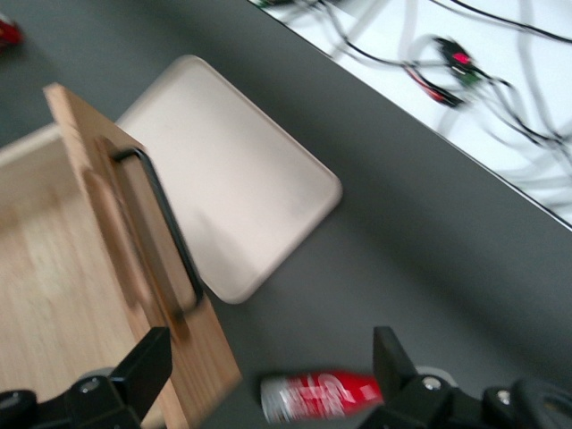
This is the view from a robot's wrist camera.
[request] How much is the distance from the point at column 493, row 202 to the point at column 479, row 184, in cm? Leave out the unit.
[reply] 3.4
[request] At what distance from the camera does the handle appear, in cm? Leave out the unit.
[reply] 27.9
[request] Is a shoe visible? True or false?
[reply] False.
